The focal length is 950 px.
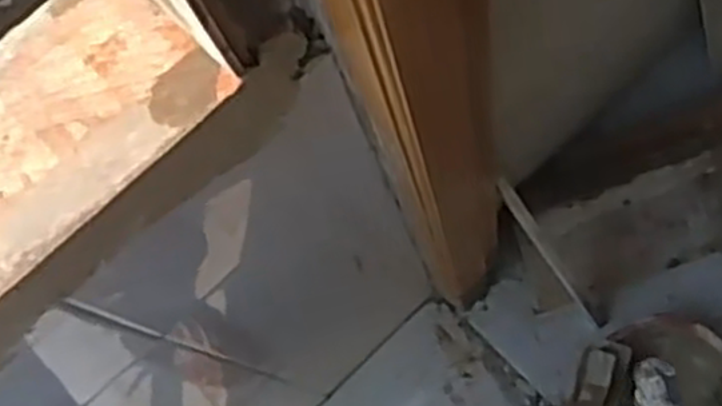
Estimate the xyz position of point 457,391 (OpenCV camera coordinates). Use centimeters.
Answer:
(15.8, 31.1, 154.2)

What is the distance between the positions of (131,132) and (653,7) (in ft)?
3.343

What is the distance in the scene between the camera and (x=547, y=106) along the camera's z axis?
1466 mm

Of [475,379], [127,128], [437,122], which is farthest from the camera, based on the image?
[475,379]

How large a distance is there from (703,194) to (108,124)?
3.644 feet

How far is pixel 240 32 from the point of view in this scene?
611 millimetres

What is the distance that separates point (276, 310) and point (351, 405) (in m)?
0.199

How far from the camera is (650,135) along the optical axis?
1.503m

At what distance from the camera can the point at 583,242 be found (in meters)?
1.506

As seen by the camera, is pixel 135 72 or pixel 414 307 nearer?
pixel 135 72

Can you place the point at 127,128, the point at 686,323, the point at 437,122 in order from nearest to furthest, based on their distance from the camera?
the point at 127,128 → the point at 437,122 → the point at 686,323

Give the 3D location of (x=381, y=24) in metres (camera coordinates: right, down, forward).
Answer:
(0.013, -0.101, 0.552)

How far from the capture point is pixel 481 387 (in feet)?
5.021

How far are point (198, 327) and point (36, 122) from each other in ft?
3.252

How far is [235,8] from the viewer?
59.5 centimetres

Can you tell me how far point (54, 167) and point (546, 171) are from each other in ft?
3.295

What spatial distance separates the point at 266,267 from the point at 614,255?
569 mm

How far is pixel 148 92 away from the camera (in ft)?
2.085

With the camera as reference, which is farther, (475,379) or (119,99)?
(475,379)

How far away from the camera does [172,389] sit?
1.601m

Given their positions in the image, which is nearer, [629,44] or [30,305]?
[30,305]

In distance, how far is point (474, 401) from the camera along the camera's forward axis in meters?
1.531

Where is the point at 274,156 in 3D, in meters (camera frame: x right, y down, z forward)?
(-0.133, -0.072, 1.560)
